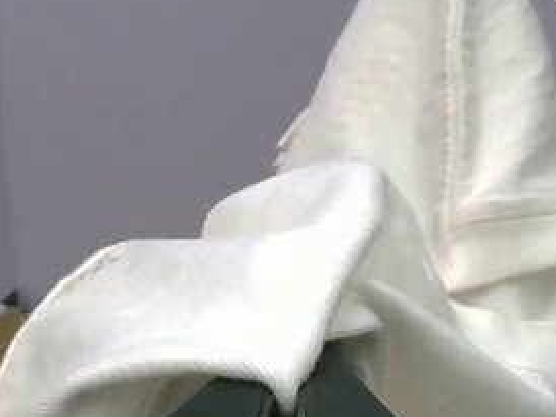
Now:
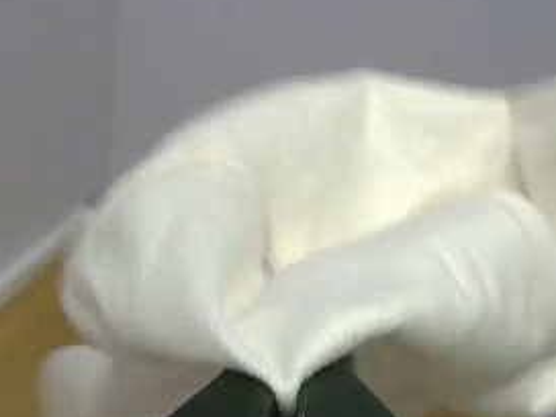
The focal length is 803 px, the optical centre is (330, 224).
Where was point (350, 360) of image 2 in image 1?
on the gripper
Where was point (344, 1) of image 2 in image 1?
[155, 118]
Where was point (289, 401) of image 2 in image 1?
on the gripper
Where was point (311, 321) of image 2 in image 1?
moved
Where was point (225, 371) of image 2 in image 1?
on the gripper
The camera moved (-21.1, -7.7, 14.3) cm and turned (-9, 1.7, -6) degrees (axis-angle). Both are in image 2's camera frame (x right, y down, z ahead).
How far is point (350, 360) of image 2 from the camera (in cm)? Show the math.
Same point in image 1: it moves with the camera, so can't triangulate
Depth by eye ≈ 11.6 cm
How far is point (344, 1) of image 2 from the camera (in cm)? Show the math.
Same point in image 1: (155, 118)
Lens distortion: small
With the camera's turn undone = (155, 118) rotated by (9, -1.7, 6) degrees = (142, -35)
Parallax in x = 142 - 344 = -202 px
Pixels from centre = 142 - 330 = -188 px
Depth = (focal length * move right - pixels from centre * move ahead) / parallax = (803 * (-21.1) - (-188) * 14.3) / (-202) = (-16943.3 - (-2688.4)) / (-202) = -14254.9 / (-202) = 70.6 cm
